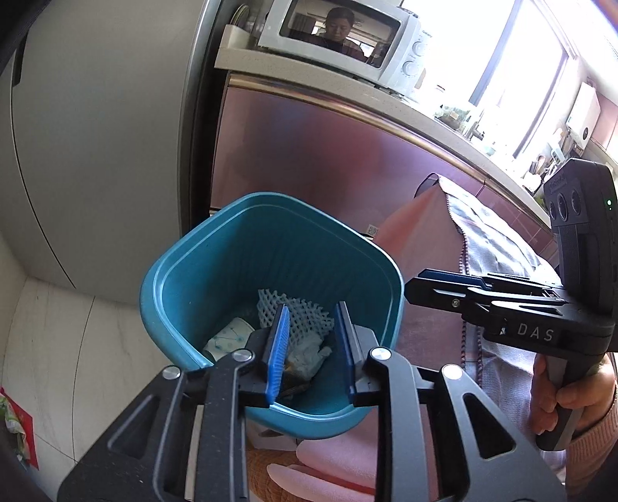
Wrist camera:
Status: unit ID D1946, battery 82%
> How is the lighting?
Daylight, with an overexposed window
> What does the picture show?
Gripper jaws are held in front of a teal bin on a kitchen floor, with a second hand-held device at the right.
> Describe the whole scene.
A kitchen is seen from above a gripper's dark jaws, which reach toward an open teal bin with some crumpled white material inside. A person's hand holds another dark gripper device marked DAS at the right. Behind them are a grey appliance door, a counter with a microwave on it, and a bright window.
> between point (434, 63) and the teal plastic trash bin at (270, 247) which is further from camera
Farther: point (434, 63)
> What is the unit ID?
D1946
